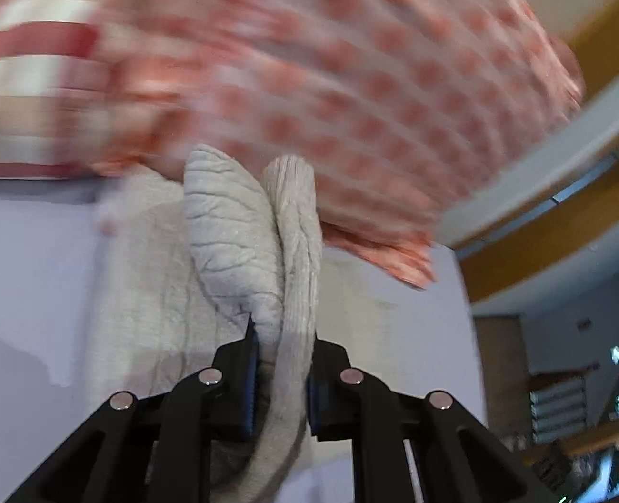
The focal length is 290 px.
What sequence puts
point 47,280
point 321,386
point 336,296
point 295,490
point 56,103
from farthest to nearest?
point 336,296 → point 295,490 → point 47,280 → point 56,103 → point 321,386

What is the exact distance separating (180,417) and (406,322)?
0.401 meters

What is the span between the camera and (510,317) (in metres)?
3.019

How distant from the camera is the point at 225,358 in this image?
0.287 ft

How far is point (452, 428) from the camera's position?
0.054m

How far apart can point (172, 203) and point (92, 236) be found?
8.9cm

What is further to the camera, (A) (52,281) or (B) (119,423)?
(A) (52,281)

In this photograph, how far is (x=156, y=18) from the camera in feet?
0.488

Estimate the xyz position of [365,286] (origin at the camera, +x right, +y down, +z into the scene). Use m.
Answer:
(0.076, 0.048, 0.387)

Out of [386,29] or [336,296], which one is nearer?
[386,29]

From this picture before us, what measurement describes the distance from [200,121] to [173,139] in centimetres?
3.1

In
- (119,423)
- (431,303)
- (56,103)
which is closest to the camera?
(119,423)

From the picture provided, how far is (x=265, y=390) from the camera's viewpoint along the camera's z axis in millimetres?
96

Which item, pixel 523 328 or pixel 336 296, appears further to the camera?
pixel 523 328

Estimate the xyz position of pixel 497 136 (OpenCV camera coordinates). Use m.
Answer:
(0.221, -0.130, 0.265)

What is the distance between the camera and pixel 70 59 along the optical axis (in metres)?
0.116

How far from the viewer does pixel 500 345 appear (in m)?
2.487

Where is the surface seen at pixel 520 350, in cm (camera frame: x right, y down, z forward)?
(280.7, 128.4, 292.2)

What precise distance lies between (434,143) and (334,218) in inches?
5.75

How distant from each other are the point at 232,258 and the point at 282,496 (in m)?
0.242

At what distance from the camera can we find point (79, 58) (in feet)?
0.394

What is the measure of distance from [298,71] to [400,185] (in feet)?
0.586

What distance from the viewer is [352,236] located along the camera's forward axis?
1.318 feet
